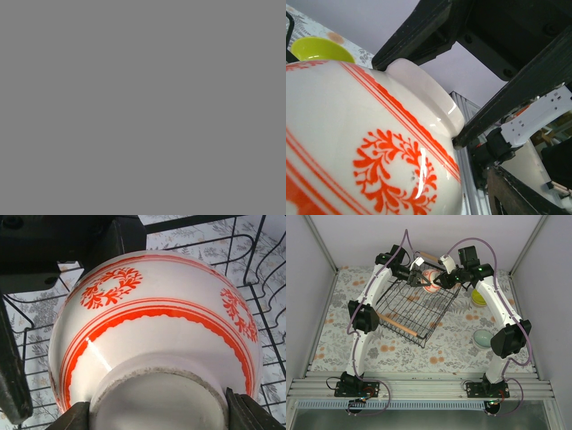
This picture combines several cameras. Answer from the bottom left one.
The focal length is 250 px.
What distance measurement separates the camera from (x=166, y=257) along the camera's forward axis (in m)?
0.114

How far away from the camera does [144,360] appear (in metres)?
0.082

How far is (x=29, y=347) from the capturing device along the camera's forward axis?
44.2 cm

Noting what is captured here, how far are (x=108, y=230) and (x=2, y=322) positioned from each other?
2.85 inches

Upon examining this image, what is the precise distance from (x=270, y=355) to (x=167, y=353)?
33.9cm

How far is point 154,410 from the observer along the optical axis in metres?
0.084

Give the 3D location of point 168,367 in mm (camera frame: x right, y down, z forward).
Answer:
(8, 14, 78)

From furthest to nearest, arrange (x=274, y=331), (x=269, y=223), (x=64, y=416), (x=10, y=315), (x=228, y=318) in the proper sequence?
1. (x=10, y=315)
2. (x=269, y=223)
3. (x=274, y=331)
4. (x=228, y=318)
5. (x=64, y=416)

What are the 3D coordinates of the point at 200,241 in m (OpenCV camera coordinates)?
(0.111, -0.156, 0.479)

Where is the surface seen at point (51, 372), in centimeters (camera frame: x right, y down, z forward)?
(-4.0, 2.2, 11.1)

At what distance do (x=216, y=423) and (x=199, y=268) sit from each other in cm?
6.6

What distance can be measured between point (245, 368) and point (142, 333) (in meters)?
0.046

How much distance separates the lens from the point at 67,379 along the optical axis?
0.327 ft

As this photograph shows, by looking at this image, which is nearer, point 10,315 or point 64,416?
point 64,416

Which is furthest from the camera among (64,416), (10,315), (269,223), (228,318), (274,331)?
(10,315)

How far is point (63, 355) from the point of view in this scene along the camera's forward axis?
101mm

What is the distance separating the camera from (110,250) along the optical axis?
133 mm

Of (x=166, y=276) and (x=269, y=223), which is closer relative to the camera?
(x=166, y=276)

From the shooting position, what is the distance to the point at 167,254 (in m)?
0.117

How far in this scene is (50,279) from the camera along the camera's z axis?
155 mm

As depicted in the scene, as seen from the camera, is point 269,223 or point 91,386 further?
point 269,223

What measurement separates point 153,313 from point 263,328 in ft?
1.147

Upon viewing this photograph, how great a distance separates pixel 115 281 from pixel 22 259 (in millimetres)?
64
